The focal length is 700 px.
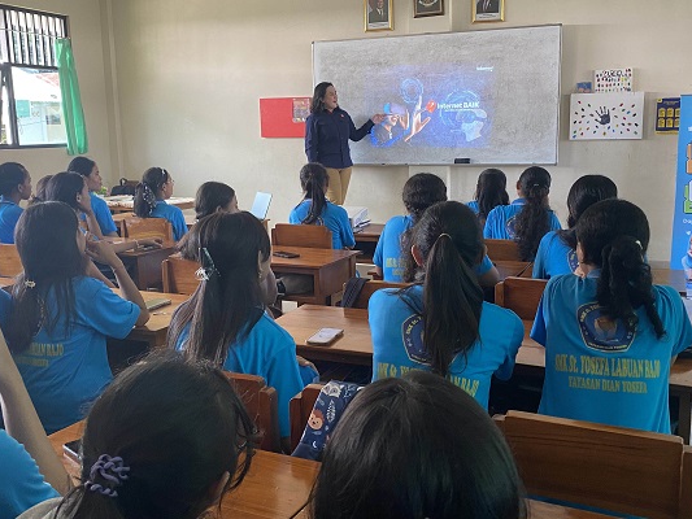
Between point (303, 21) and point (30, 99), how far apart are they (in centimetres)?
296

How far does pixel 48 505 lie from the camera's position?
1012mm

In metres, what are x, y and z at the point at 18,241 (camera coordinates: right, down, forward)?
(-1.02, -0.05, 2.18)

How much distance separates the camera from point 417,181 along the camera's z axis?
355 centimetres

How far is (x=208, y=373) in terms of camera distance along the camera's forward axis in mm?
1018

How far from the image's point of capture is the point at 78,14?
763cm

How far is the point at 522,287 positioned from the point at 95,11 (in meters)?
6.92

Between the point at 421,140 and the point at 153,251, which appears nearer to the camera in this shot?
the point at 153,251

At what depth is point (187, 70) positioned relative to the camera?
763 centimetres

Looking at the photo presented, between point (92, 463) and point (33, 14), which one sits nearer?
point (92, 463)

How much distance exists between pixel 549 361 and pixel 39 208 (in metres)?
1.62

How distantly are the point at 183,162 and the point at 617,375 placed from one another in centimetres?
660

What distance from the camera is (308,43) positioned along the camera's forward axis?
6.94 metres

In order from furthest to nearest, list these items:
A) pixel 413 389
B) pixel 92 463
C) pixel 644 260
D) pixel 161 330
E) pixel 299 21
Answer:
pixel 299 21
pixel 161 330
pixel 644 260
pixel 92 463
pixel 413 389

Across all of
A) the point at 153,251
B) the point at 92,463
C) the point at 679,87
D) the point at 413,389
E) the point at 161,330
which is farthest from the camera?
the point at 679,87

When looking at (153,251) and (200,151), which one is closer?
(153,251)

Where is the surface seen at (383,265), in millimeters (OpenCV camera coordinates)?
(202, 31, 3734)

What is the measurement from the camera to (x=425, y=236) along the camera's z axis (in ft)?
6.40

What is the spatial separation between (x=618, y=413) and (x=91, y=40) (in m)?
7.46

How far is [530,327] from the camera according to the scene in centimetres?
252

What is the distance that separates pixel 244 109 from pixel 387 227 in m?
4.22

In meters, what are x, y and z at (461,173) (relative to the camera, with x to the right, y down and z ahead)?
(1.08, -0.81, 6.51)

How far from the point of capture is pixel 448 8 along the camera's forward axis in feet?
20.4
